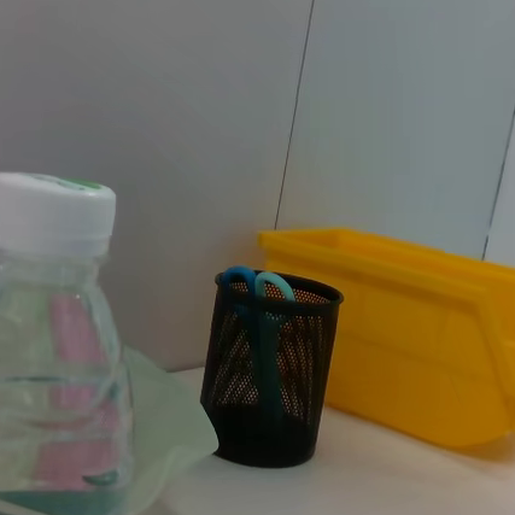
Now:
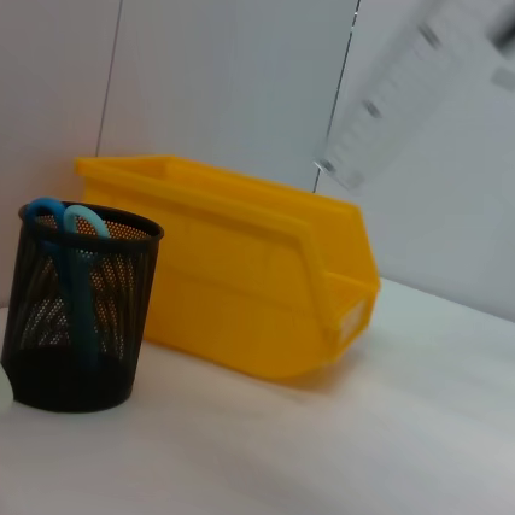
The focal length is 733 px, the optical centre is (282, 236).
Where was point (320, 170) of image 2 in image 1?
[487, 240]
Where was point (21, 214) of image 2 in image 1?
[217, 280]
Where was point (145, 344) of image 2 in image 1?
[326, 407]
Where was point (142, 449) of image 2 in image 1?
[328, 507]
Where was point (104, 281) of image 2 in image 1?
[289, 344]
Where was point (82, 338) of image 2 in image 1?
[270, 396]
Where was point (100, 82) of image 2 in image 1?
[280, 162]
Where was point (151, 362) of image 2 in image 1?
[333, 425]
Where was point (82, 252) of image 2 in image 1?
[271, 315]
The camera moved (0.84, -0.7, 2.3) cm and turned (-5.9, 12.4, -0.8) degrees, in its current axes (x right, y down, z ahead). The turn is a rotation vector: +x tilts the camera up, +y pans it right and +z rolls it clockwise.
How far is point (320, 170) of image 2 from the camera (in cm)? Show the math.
In image 1: (487, 240)
Lens distortion: small
Without the rotation = (487, 240) rotated by (5.9, -12.4, 0.8) degrees = (324, 167)
Parallax in x = 324 - 320 = 4 px, too small to triangulate
Depth by eye ≈ 95.5 cm
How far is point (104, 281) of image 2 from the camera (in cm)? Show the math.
In image 1: (289, 344)
Lens distortion: small
Without the rotation = (289, 344) rotated by (5.9, -12.4, 0.8) degrees = (128, 268)
Parallax in x = 128 - 104 = 24 px
Pixels from centre = 128 - 282 = -154 px
Depth = (focal length × move right - pixels from centre × move ahead) / parallax = (733 × 0.84 - (-154) × 2.3) / 24 = (615.72 - (-354.2)) / 24 = 969.92 / 24 = 40.4 cm
